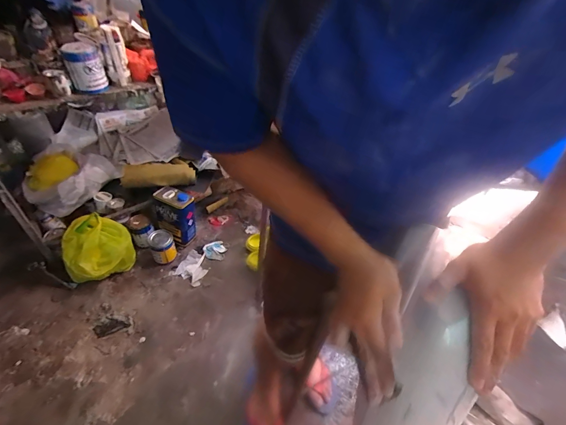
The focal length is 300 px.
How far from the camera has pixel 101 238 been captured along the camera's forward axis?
1.251 m

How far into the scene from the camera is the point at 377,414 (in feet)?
1.158

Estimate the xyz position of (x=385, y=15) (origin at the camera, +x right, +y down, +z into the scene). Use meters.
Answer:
(0.061, -0.116, 0.175)

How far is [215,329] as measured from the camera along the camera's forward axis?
45.98 inches

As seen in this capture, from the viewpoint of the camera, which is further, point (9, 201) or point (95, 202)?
point (95, 202)

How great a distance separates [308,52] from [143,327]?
4.049 ft

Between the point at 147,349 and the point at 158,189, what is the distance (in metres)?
0.671

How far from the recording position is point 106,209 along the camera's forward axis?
133.5cm

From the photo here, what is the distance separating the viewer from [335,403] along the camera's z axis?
103.5cm

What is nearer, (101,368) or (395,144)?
(395,144)

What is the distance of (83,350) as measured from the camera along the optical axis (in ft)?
3.520

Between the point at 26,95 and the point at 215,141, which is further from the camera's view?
the point at 26,95

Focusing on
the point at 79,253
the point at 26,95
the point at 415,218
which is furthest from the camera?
the point at 79,253

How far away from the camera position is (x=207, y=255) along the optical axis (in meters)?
1.421

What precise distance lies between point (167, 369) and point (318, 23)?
3.842ft

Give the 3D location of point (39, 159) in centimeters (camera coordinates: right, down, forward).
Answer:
(-111.4, -24.1, 136.1)

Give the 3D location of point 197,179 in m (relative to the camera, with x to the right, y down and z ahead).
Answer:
(-0.432, -0.167, 1.495)

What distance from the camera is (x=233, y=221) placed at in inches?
64.33

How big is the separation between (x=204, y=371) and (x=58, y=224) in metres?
0.896

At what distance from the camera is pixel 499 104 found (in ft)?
0.719

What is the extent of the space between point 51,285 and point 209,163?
0.867m

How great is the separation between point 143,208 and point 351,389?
1.179m

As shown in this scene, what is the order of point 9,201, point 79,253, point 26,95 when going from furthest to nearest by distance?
point 79,253 > point 9,201 > point 26,95
